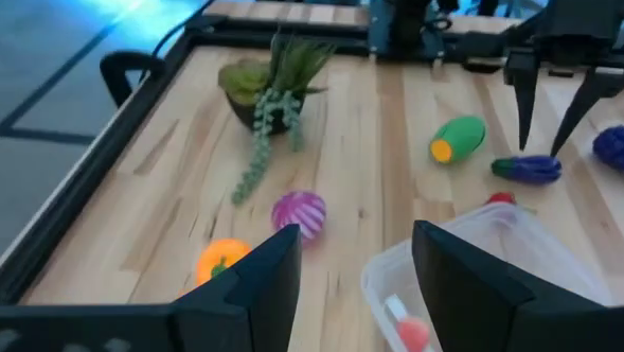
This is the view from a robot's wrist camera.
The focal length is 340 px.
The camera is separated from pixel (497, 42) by 12.8 inches.
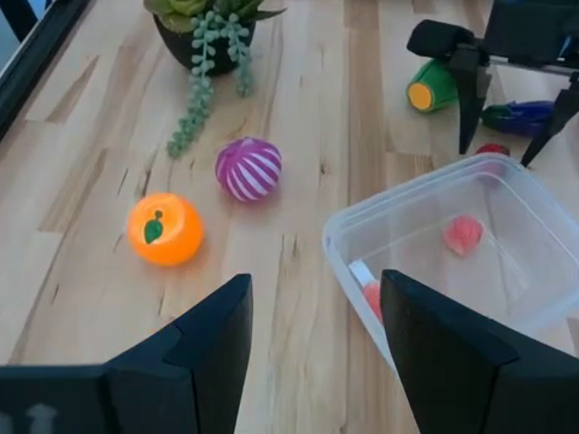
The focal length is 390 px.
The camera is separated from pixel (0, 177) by 13.2 inches.
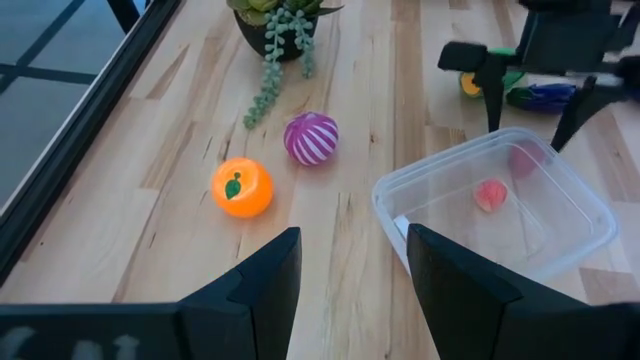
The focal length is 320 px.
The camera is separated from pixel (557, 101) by 14.1 inches.
